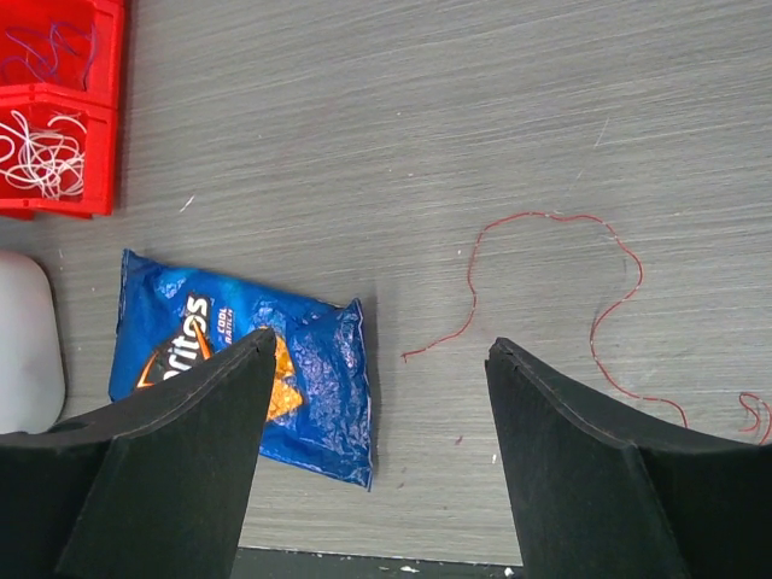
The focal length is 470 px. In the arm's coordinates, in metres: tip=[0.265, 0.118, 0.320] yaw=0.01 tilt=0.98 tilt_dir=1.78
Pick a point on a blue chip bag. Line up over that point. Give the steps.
Blue chip bag: pixel (181, 314)
Spot straight below the gripper: (475, 334)
Offset right in the picture ~ -0.301 m
Offset up in the picture ~ 0.017 m
Picture right, in the arm's axes = (cos(yaw), sin(yaw)) = (cos(0.01), sin(0.01)) = (1.000, 0.010)
Picture up, in the arm's axes = (-sin(yaw), cos(yaw)) = (-0.010, 1.000)
Move = offset right * picture right + offset up * picture up = -0.301 * (1.000, 0.010) + 0.017 * (-0.010, 1.000) = (-0.301, 0.014) m
Goal = tip + move = (0.265, 0.118) + (-0.301, 0.014) = (-0.036, 0.132) m
Length of the move = sqrt((-0.301)**2 + 0.014**2) = 0.301 m
Lined up before the move (within 0.02 m)? 0.301 >= 0.02, so no
